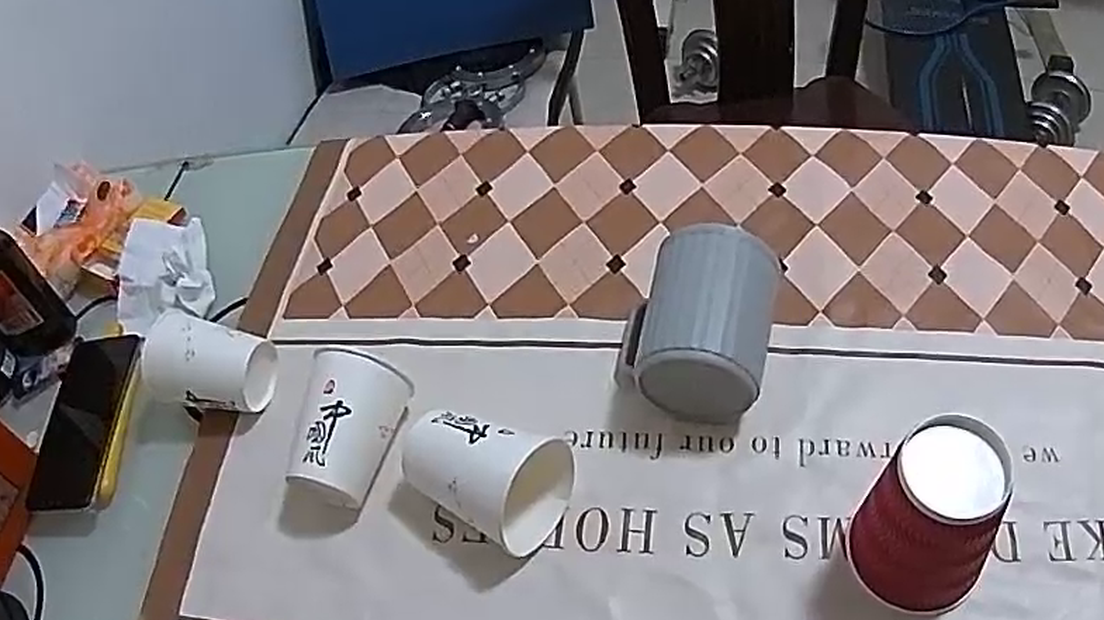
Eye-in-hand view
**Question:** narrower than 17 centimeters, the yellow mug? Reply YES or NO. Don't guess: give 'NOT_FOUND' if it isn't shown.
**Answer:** NOT_FOUND

**Question:** At which pixel can you see the red paper cup, and how far away, in centimetres? Don't guess: give 'NOT_FOUND' if it isn't shown.
**Answer:** (x=928, y=518), 40 centimeters

